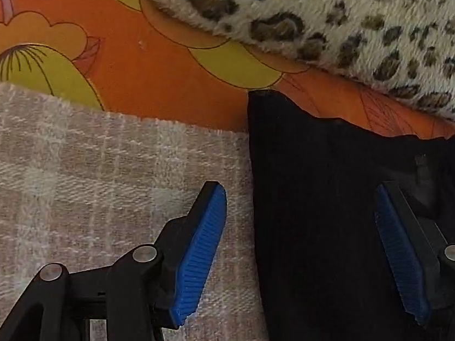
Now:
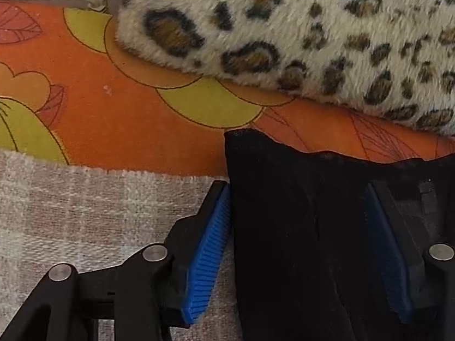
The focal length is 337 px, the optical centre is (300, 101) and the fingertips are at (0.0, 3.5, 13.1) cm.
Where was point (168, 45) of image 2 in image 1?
[204, 8]
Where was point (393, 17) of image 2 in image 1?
[406, 3]
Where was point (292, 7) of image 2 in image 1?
out of view
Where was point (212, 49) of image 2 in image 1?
[244, 15]
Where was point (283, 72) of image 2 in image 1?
[305, 43]
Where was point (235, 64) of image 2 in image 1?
[262, 31]
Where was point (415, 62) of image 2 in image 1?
[422, 46]
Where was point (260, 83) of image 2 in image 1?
[282, 50]
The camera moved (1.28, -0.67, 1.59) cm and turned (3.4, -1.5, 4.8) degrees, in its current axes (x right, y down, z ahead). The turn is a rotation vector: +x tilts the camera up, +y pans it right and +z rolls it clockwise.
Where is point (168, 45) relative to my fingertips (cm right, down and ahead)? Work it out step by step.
Match in image 1: (204, 8)
Lens distortion: too large to triangulate
Estimated depth ≈ 13.7 cm
Right of the camera ≈ -5.8 cm
Down from the camera ≈ -2.5 cm
From the fingertips = (right, down, depth) - fingertips = (-5.8, -2.5, 13.7) - (0.0, 3.5, 13.1) = (-5.8, -6.0, 0.6) cm
If I closed now, would that point be between the fingertips? no
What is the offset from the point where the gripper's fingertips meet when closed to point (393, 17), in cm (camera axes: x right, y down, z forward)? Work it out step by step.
Match in image 1: (406, 3)
Lens distortion: too large to triangulate
Estimated depth ≈ 15.9 cm
Right of the camera ≈ 4.6 cm
Down from the camera ≈ -4.1 cm
From the fingertips = (right, down, depth) - fingertips = (4.6, -4.1, 15.9) - (0.0, 3.5, 13.1) = (4.6, -7.6, 2.8) cm
If I closed now, would that point be between the fingertips? no
